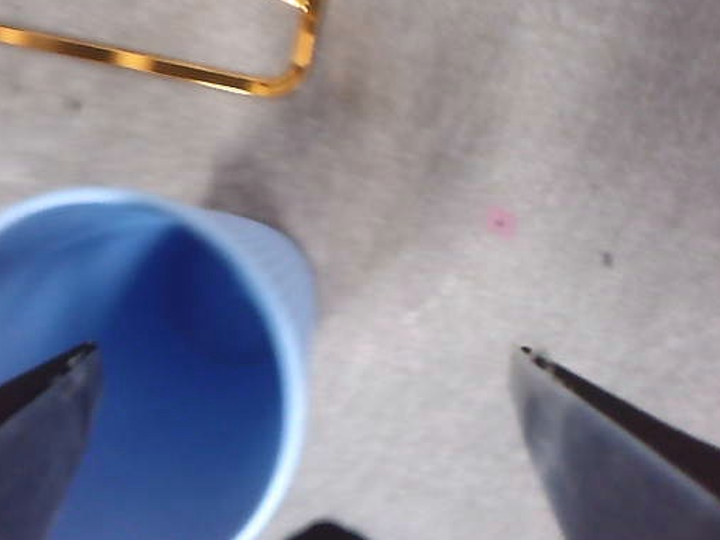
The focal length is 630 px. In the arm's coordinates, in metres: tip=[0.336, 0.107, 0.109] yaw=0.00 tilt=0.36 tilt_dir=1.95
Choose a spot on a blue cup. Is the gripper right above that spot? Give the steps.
Blue cup: pixel (191, 296)
Going straight down, the gripper lands at: (351, 300)
Error right in the picture ≈ -0.059 m
Error up in the picture ≈ -0.001 m
Picture right, in the arm's axes = (cos(yaw), sin(yaw)) = (cos(0.00), sin(0.00)) = (1.000, 0.000)
Picture up, in the arm's axes = (-sin(yaw), cos(yaw)) = (0.000, 1.000)
Move = error right · picture right + error up · picture up = -0.059 · (1.000, 0.000) + (-0.001) · (0.000, 1.000) = (-0.059, -0.001) m
New position = tip + move = (0.336, 0.107) + (-0.059, -0.001) = (0.277, 0.106) m
Distance to move = √((-0.059)² + (-0.001)²) = 0.059 m
Lined up (within 0.02 m)? 0.059 ≥ 0.02, so no
